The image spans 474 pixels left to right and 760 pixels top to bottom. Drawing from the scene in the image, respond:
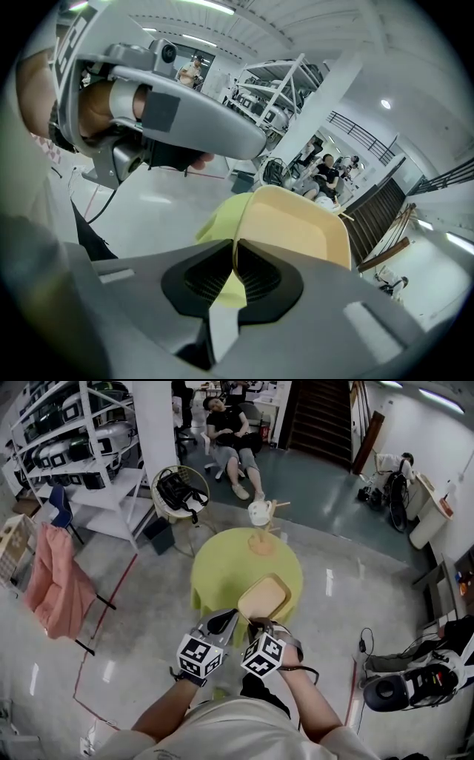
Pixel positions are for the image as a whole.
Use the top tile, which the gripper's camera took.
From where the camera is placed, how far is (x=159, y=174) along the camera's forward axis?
125.2 cm

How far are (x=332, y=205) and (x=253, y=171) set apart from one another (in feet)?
5.357

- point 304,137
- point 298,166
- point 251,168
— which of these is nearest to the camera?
point 304,137

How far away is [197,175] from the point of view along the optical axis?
60.66 inches

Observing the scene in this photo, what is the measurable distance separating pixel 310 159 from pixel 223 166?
6.635 ft

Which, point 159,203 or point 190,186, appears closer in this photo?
point 159,203

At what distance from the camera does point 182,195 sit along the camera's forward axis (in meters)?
1.238

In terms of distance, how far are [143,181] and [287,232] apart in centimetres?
151.7

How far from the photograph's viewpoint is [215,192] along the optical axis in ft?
4.907

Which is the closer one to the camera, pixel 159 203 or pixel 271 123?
pixel 159 203

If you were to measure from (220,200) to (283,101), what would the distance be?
1.659 m

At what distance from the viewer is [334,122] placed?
166.38 inches

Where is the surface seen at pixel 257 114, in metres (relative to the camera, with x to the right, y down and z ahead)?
(0.303, -1.036, 1.455)

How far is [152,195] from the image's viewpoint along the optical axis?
1059 mm

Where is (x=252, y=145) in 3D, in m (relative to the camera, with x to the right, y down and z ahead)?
(0.010, -0.026, 0.070)

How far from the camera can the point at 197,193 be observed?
1.362 metres

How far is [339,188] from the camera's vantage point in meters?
1.836
